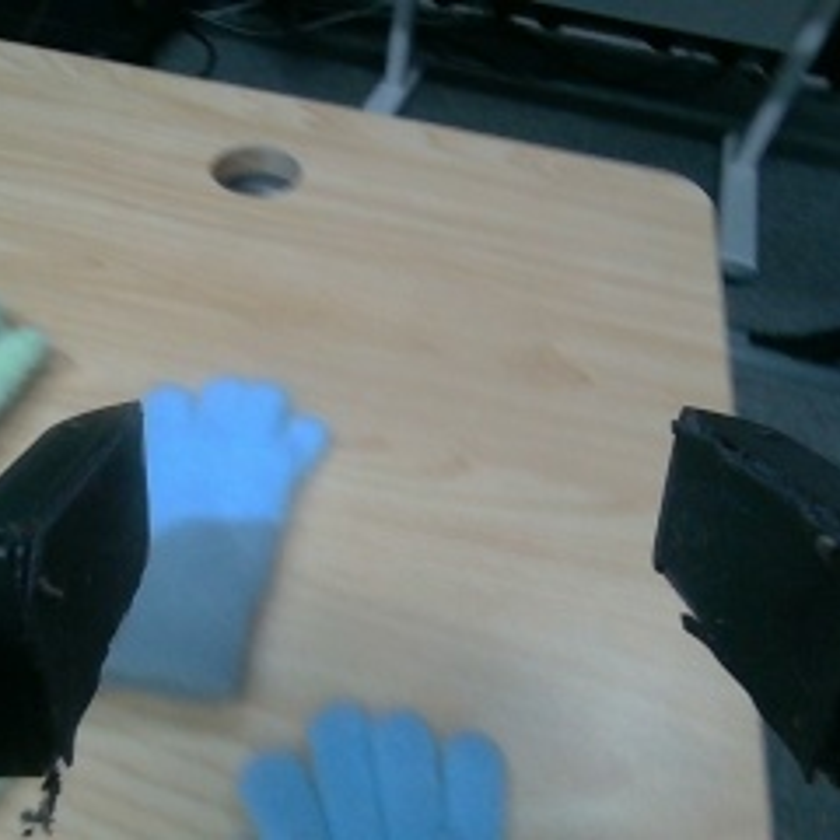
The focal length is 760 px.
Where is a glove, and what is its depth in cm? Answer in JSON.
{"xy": [404, 789], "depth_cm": 21.1}
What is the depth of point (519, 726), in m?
0.233
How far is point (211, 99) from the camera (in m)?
0.462
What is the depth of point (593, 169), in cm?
43.6
